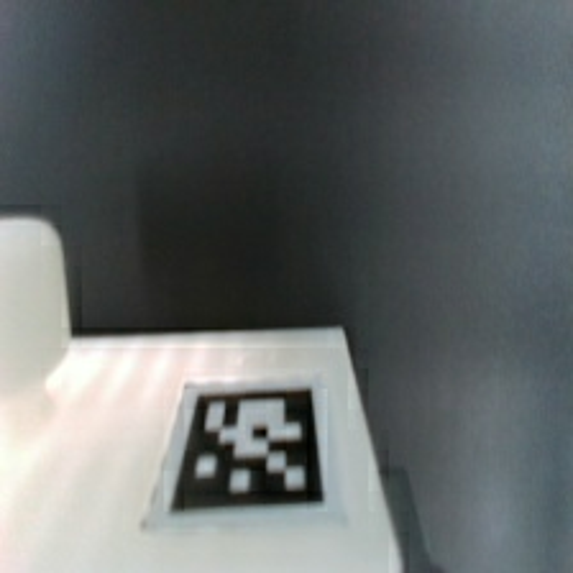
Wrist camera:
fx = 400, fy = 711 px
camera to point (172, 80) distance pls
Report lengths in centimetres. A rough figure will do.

8 centimetres.

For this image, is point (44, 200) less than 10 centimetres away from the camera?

Yes.

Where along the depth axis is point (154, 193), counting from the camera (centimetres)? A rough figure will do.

8 centimetres.

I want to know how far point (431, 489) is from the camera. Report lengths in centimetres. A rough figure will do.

9 centimetres.

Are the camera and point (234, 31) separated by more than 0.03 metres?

Yes.

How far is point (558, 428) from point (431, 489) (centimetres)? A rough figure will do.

3 centimetres.

